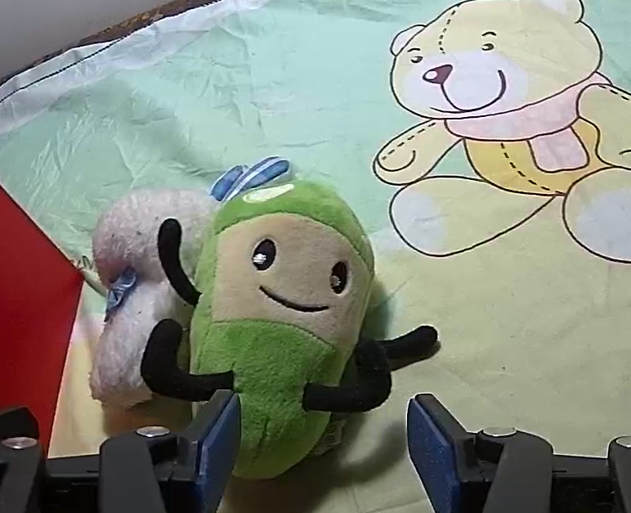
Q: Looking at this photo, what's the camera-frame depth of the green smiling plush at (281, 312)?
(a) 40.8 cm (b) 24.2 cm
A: (b)
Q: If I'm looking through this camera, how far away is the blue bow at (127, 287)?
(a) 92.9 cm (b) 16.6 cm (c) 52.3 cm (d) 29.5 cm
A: (d)
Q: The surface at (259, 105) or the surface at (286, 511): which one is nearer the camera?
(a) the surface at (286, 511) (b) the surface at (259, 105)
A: (a)
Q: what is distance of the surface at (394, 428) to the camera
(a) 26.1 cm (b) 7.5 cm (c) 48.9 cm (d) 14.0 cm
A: (a)
